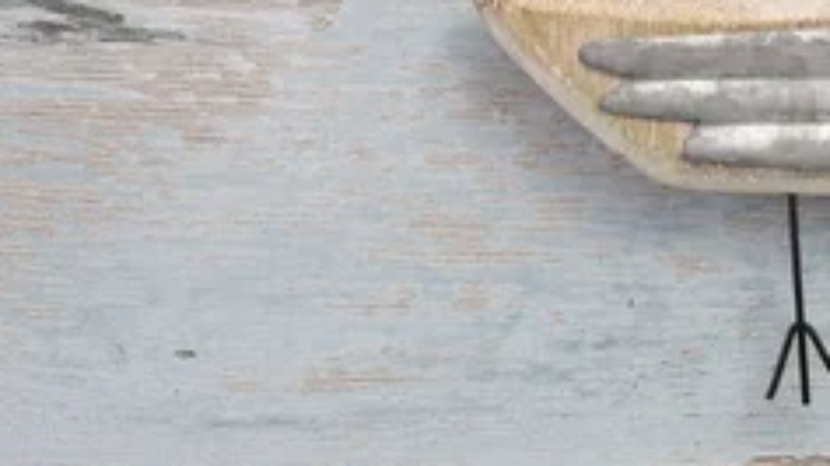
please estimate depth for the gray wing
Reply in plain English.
It's roughly 18.0 in from the lens.
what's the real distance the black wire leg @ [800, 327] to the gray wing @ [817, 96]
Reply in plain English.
Estimated: 1.6 in.
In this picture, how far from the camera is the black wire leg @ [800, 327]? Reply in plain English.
That's 18.8 in.
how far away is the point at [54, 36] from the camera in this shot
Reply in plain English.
Its depth is about 19.0 in.
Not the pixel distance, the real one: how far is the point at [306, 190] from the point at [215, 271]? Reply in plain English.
I'd say 0.8 in.
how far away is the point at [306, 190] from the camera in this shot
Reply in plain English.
19.1 in.
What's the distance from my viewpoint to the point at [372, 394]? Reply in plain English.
It's about 19.2 in away.
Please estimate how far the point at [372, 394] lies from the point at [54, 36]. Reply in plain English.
About 2.9 in.
